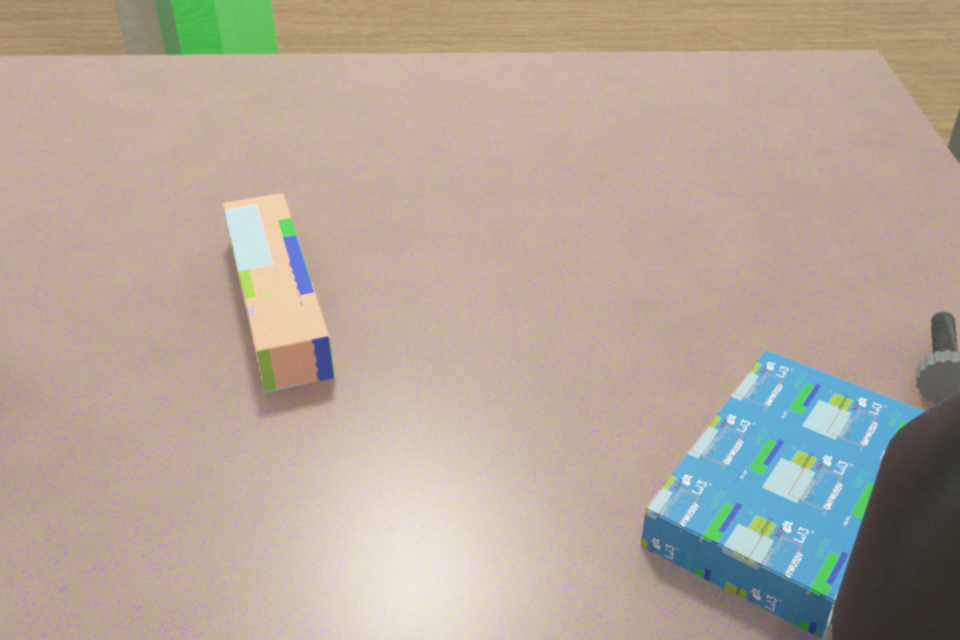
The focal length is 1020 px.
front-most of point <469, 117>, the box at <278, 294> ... the box at <278, 294>
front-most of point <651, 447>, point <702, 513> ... point <702, 513>
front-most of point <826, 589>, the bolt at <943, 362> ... point <826, 589>
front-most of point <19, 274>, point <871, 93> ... point <19, 274>
